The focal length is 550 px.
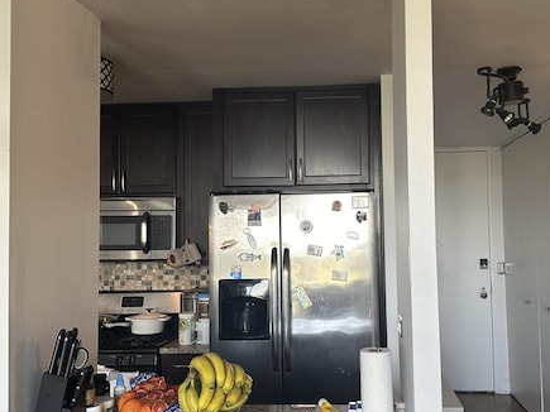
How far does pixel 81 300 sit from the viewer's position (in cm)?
211

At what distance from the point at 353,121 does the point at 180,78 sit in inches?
39.2

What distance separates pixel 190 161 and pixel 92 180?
145cm

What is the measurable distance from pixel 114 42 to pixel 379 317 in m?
1.91

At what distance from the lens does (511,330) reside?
499 centimetres

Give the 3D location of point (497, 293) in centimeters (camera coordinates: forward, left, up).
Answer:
(517, -214, -84)

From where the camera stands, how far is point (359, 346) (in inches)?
118

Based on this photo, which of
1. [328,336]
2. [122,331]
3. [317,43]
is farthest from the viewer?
[122,331]

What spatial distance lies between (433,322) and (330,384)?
1653 mm

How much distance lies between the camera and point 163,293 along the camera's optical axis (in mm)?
3796

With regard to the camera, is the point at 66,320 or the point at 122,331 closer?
the point at 66,320

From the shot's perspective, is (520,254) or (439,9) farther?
(520,254)

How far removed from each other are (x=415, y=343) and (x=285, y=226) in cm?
165

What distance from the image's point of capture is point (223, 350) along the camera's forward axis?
3094mm

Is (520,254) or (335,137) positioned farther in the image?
(520,254)

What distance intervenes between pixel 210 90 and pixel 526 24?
1.78 meters

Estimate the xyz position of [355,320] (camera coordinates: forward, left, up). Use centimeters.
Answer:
(299, -44, -62)

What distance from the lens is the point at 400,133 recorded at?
1708 mm

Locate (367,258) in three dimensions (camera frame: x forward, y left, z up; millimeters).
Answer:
(3008, -508, -288)

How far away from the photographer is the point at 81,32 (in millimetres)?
2147

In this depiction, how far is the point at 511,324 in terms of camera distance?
4.98 meters

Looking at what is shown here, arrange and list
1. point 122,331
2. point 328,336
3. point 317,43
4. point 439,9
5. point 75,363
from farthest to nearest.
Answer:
1. point 122,331
2. point 328,336
3. point 317,43
4. point 439,9
5. point 75,363

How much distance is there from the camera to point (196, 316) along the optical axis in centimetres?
355
